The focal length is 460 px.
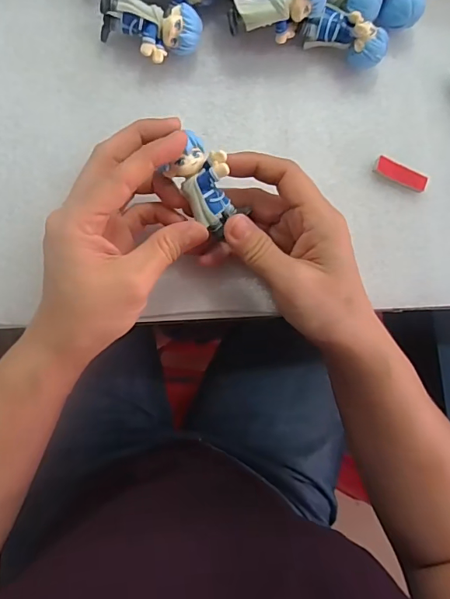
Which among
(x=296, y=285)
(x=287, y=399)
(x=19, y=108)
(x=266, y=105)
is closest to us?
(x=296, y=285)

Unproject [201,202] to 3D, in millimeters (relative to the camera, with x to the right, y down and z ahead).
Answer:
(-13, -54, 249)

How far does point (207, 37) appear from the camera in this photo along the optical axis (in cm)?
29.9

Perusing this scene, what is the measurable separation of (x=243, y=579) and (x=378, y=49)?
32.7cm

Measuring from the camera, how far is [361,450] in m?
0.314

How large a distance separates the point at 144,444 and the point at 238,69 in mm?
340

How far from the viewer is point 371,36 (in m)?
0.295

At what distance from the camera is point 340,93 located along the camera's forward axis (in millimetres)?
318

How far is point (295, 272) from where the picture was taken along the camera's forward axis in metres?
0.243

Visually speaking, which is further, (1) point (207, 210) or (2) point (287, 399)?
(2) point (287, 399)

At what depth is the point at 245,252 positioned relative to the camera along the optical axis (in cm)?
25.5

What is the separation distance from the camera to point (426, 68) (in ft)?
1.079

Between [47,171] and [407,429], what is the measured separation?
0.896 ft

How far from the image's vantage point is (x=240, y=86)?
303mm

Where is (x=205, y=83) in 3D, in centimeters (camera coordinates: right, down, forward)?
(-1.4, -14.8, 29.9)

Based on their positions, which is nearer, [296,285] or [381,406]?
[296,285]

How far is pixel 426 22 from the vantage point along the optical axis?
0.334 meters

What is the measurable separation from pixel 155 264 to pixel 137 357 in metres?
0.273

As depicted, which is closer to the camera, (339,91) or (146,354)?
(339,91)

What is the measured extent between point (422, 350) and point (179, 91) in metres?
0.380

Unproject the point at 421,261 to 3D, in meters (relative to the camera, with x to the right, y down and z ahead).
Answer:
(0.132, -0.028, 0.317)

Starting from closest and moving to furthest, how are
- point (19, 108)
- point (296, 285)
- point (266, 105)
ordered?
point (296, 285) → point (19, 108) → point (266, 105)

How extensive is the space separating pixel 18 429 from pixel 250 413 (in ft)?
0.904
